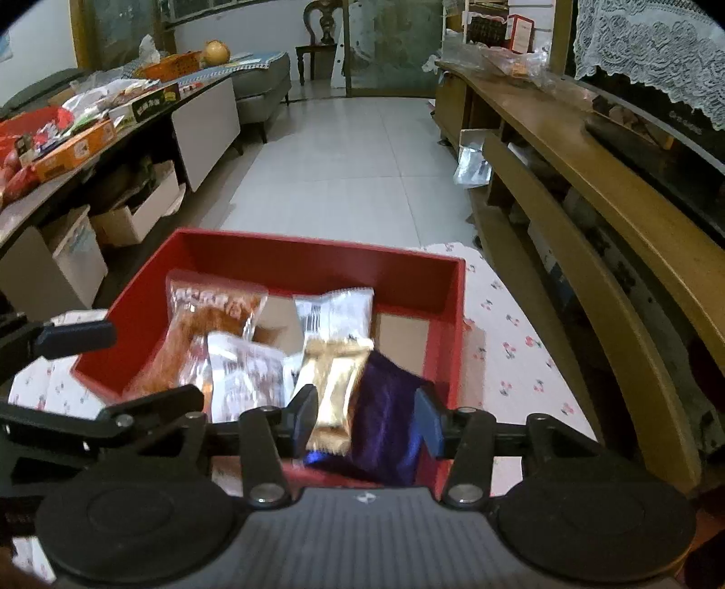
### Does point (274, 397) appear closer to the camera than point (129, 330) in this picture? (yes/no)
Yes

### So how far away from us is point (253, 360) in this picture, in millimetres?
236 mm

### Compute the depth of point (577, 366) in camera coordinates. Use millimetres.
443 mm

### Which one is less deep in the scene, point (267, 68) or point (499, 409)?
Point (499, 409)

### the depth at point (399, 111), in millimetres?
1770 mm

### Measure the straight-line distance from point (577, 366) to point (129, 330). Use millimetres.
577 mm

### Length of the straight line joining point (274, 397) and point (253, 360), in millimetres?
34 mm

